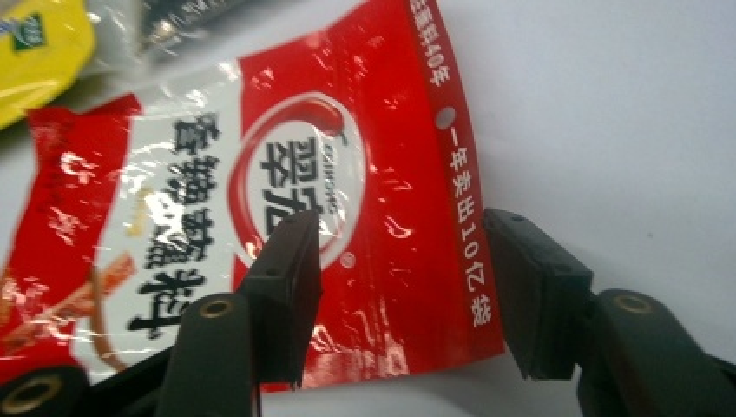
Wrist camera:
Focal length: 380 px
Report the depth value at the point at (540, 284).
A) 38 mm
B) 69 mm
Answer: B
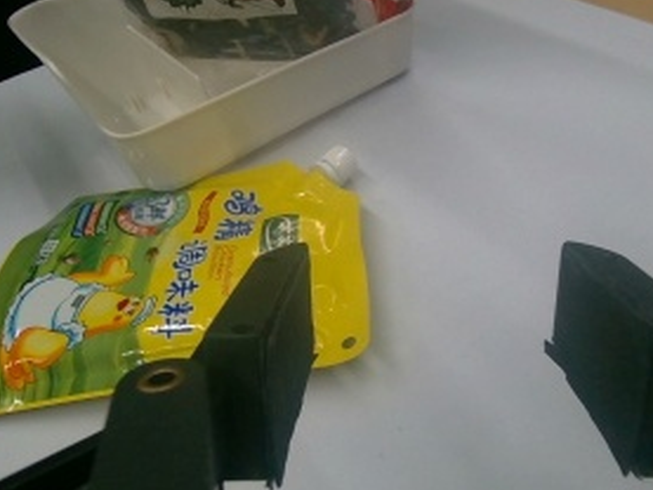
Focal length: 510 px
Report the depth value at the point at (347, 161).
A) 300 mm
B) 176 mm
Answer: A
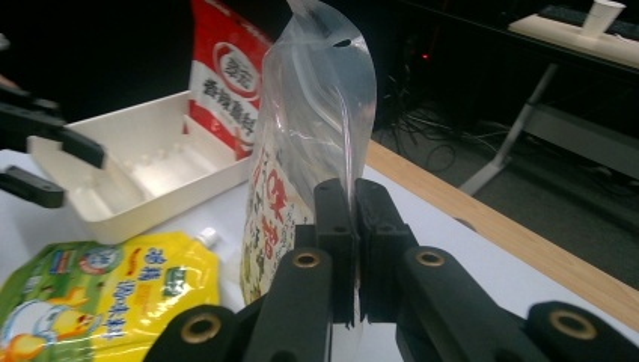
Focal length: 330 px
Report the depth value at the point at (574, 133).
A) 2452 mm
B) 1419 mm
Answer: B
